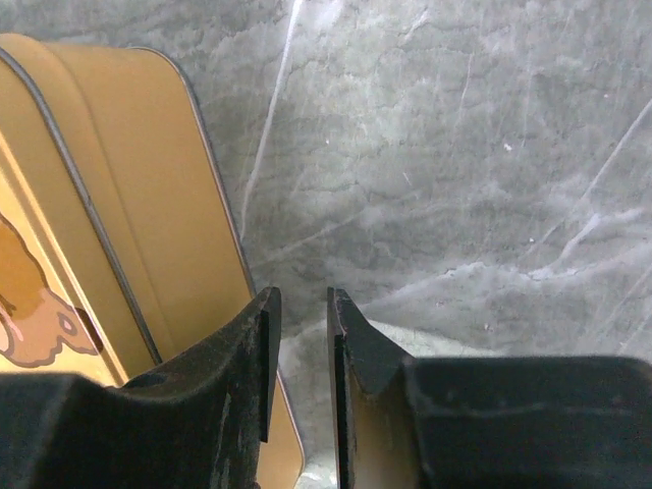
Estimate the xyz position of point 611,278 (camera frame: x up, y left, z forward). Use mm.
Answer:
(-9, -79, 123)

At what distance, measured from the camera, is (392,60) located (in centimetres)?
12.2

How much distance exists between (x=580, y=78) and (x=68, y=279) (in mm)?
132

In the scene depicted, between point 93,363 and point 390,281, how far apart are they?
88 mm

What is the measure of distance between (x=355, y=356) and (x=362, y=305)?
63 mm

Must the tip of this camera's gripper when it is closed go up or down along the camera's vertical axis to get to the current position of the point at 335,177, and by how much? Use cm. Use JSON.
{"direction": "up", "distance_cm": 3.9}

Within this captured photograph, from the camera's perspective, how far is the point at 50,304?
10.0 centimetres

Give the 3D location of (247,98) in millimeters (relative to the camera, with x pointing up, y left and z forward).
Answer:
(46, 25, 139)

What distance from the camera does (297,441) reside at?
7.11 inches

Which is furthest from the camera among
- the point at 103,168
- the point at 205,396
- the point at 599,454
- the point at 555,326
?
the point at 555,326

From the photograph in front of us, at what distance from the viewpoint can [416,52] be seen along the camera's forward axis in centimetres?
12.0

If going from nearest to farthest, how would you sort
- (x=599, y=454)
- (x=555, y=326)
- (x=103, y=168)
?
1. (x=599, y=454)
2. (x=103, y=168)
3. (x=555, y=326)

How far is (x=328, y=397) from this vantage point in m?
0.169

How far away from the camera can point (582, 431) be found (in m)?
0.032

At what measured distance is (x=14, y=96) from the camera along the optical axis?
0.092 meters

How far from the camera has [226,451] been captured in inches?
2.70

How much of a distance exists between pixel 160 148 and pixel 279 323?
7.1 centimetres

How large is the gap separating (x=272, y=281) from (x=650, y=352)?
0.118 meters

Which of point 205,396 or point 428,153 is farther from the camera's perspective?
point 428,153

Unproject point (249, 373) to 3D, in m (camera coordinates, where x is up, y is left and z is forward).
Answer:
(-0.028, 0.016, 0.094)

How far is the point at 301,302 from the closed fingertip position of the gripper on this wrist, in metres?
0.010

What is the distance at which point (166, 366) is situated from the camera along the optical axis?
84 mm

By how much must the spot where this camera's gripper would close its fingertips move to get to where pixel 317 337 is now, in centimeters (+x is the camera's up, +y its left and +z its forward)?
(-1.6, -0.4, 1.2)

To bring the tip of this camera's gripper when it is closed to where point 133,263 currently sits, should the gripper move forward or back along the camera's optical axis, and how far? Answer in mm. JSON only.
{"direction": "back", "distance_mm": 37}

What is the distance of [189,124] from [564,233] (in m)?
0.117

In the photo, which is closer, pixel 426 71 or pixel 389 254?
pixel 426 71

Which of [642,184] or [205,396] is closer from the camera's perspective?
[205,396]
